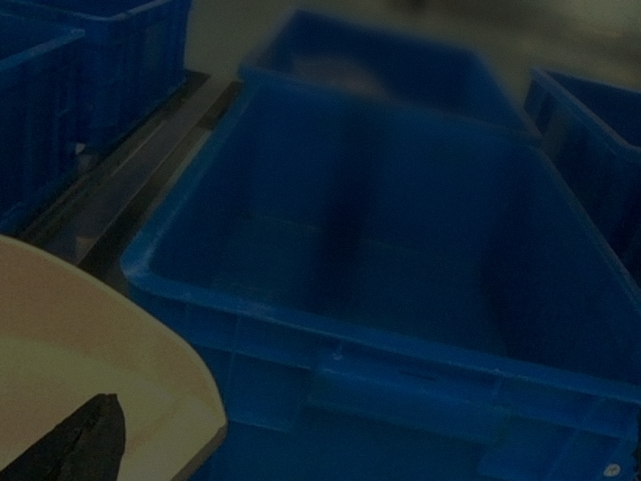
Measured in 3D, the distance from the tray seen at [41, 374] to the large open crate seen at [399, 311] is 16.6 inches.
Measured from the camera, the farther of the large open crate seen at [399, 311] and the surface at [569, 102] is the surface at [569, 102].
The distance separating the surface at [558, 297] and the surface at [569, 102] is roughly 18.4 inches.
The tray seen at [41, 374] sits 10.8 inches from the camera.
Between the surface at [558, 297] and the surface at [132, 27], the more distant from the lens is the surface at [132, 27].
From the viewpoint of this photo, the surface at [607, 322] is 16.9 inches away.
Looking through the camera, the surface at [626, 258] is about 28.0 inches away.
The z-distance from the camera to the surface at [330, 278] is 26.3 inches.
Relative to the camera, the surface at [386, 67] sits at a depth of 41.6 inches.
